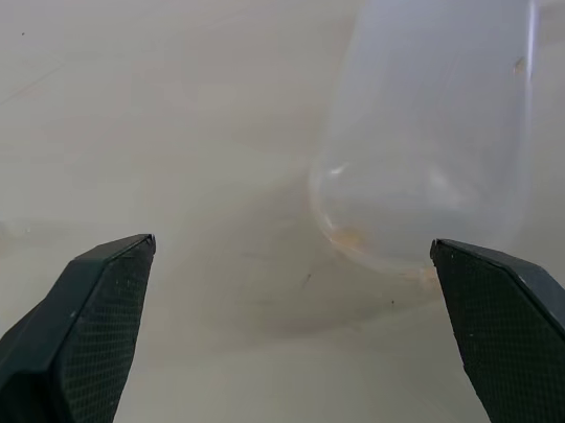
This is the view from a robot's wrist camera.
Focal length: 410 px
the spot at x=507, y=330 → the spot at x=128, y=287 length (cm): 7.0
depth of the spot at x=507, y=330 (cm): 7.2
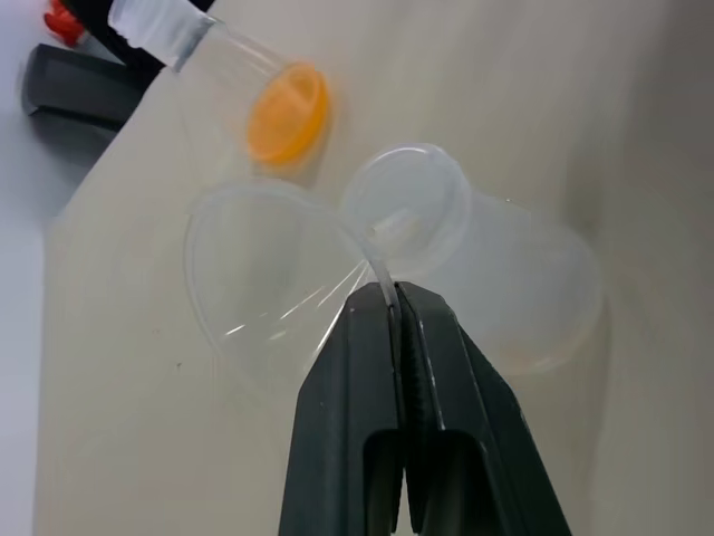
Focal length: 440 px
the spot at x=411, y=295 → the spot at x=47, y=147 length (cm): 110.8
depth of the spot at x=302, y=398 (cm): 6.4
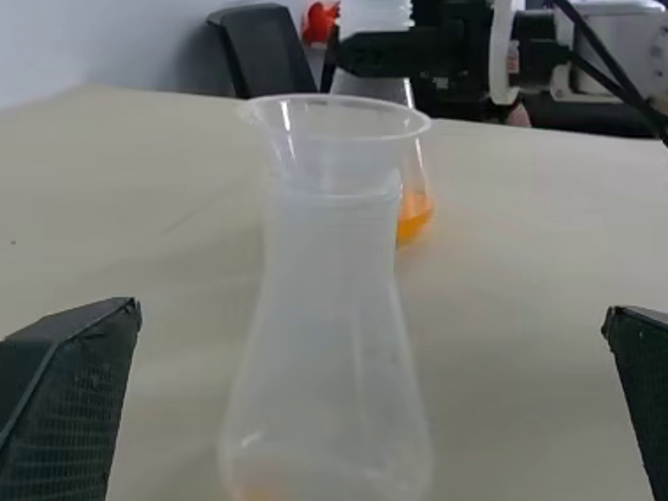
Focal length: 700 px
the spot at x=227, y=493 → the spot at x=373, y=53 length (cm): 25.4
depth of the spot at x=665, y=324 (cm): 8.9
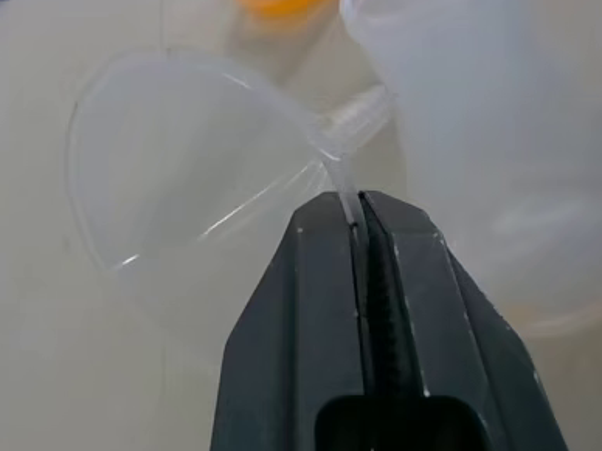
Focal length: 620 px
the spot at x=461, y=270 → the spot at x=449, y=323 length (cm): 0.9
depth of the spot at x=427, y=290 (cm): 6.7
